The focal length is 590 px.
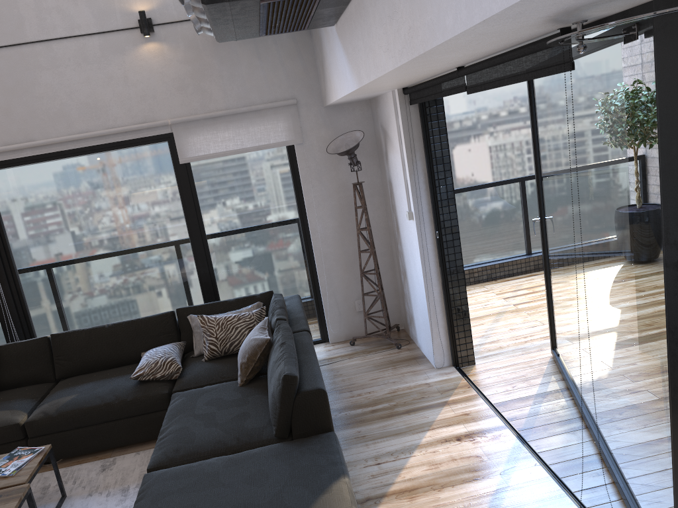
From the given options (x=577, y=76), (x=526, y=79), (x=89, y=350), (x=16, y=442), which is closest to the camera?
(x=526, y=79)

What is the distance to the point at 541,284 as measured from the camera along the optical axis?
607cm

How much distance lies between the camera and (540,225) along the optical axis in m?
4.13

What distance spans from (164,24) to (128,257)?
192 cm

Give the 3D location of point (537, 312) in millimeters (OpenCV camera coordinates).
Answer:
(1793, 448, 5308)

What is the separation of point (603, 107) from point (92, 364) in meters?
3.90

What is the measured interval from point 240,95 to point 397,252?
1.83 m

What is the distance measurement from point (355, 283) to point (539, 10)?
3900mm

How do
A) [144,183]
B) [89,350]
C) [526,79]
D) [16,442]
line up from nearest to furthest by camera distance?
[526,79] → [16,442] → [89,350] → [144,183]

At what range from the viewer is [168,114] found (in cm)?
473

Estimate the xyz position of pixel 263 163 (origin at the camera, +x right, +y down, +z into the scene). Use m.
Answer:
(-0.64, -0.85, 4.99)

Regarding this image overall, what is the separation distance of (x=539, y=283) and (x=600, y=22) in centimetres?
457

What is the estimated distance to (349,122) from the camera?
4942 mm

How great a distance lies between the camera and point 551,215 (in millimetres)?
3750

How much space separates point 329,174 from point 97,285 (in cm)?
219

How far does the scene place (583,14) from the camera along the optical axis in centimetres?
166

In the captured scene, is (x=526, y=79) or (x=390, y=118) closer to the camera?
(x=526, y=79)

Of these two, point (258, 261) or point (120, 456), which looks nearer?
point (120, 456)

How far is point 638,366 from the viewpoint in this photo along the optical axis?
228cm

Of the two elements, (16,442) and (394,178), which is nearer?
(16,442)

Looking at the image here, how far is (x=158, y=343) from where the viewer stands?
4543mm

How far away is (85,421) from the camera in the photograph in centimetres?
388

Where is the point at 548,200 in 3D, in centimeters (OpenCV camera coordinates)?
(136, -40, 380)
